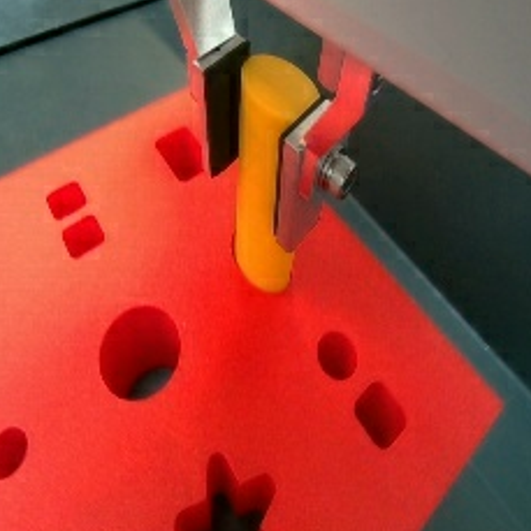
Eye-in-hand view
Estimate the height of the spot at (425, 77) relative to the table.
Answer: 16.0 cm
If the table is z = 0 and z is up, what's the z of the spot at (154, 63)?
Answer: 0.0 cm
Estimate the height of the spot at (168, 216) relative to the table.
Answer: 5.0 cm
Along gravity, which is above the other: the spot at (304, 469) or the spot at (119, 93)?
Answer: The spot at (304, 469)
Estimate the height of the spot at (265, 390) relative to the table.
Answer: 5.0 cm
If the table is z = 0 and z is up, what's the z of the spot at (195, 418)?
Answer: 5.0 cm
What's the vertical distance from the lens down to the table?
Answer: 19.7 cm
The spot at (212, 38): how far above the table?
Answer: 13.1 cm
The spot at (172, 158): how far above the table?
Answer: 3.6 cm
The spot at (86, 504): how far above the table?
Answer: 5.1 cm
